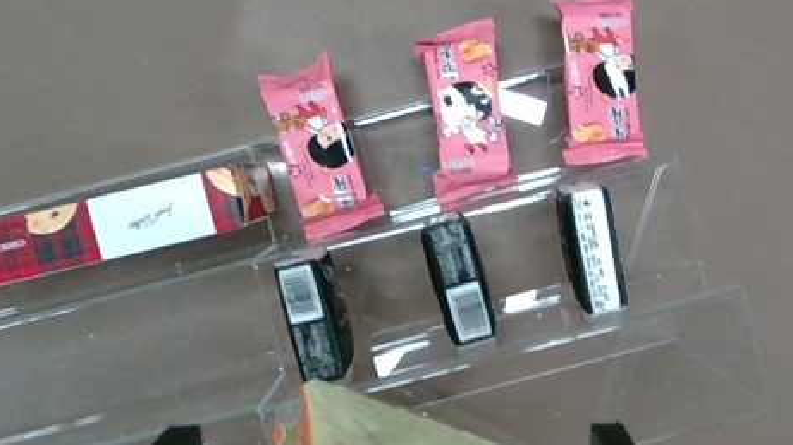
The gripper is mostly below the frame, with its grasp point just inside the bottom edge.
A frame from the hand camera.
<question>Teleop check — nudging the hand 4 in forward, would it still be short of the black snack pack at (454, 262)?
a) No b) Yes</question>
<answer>b)</answer>
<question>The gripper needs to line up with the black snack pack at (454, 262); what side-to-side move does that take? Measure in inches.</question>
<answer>Right by 0.6 in.</answer>
